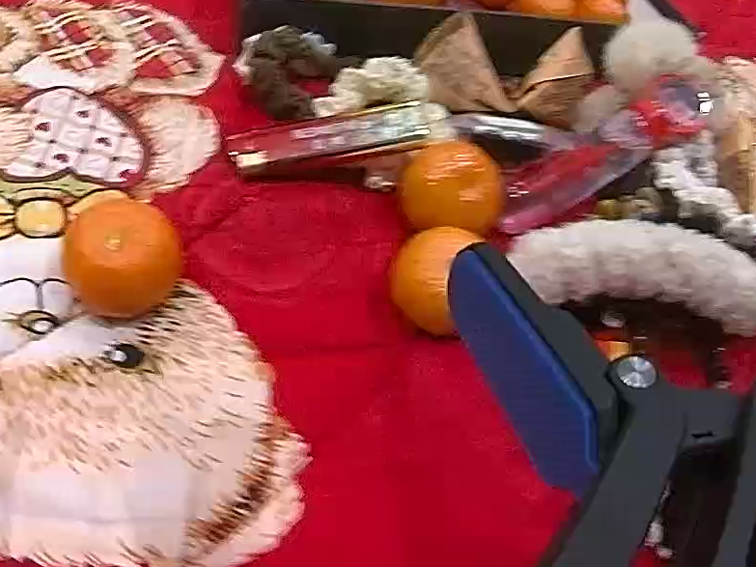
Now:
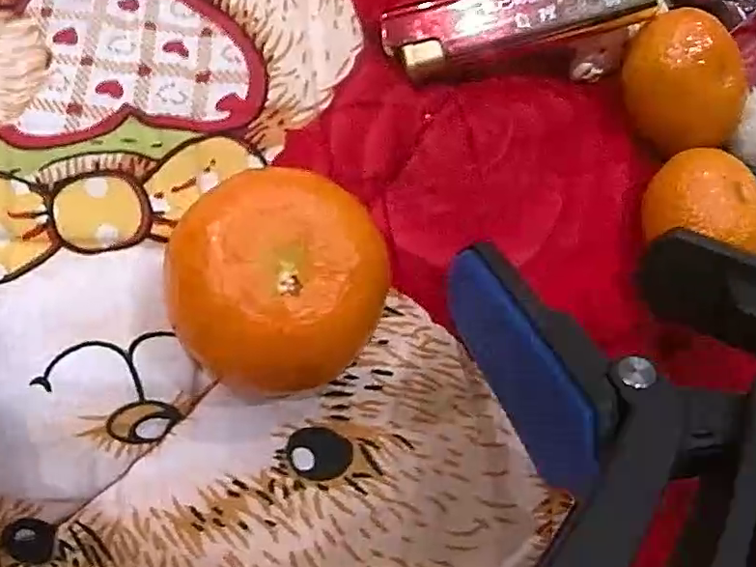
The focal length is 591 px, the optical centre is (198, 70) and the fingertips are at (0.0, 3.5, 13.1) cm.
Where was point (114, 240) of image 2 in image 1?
[45, 233]
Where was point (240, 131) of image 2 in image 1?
[128, 189]
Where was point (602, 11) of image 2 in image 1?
[379, 140]
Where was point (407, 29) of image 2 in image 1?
[245, 145]
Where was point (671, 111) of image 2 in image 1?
[426, 208]
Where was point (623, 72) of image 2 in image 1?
[401, 184]
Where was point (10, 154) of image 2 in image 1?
out of view
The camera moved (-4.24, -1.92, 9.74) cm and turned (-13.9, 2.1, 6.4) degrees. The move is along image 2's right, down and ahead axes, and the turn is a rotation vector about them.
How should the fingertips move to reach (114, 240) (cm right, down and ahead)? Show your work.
Match in image 1: (45, 233)
Lens distortion: small
With the camera's turn undone = (45, 233) rotated by (13.9, -2.1, -6.4) degrees = (39, 103)
Disparity in y = 103 - 240 = -137 px
Pixels from centre = 103 - 70 = 33 px
Depth = (focal length * move down - pixels from centre * move ahead) / disparity = (591 * (-1.92) - 33 * 9.74) / (-137) = (-1134.72 - 321.42) / (-137) = -1456.14 / (-137) = 10.6 cm
Right of the camera ~ -1.6 cm
Down from the camera ~ 3.2 cm
Offset = (right, down, depth) - fingertips = (-1.6, 3.2, 10.6) - (0.0, 3.5, 13.1) = (-1.6, -0.3, -2.5) cm
If I closed now, would that point be between the fingertips? yes
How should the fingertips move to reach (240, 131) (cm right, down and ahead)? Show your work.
Match in image 1: (128, 189)
Lens distortion: small
With the camera's turn undone = (128, 189) rotated by (13.9, -2.1, -6.4) degrees = (113, 53)
Disparity in x = 113 - 240 = -127 px
Pixels from centre = 113 - 198 = -85 px
Depth = (focal length * move right - pixels from centre * move ahead) / disparity = (591 * (-4.24) - (-85) * 9.74) / (-127) = (-2505.84 - (-827.9)) / (-127) = -1677.94 / (-127) = 13.2 cm
Right of the camera = (x - centre x) * depth / focal length = (240 - 198) * 13.2 / 591 = 0.9 cm
Down from the camera = (y - centre y) * depth / focal length = (131 - 70) * 13.2 / 591 = 1.4 cm
Offset = (right, down, depth) - fingertips = (0.9, 1.4, 13.2) - (0.0, 3.5, 13.1) = (0.9, -2.1, 0.1) cm
If I closed now, would that point be between the fingertips? no
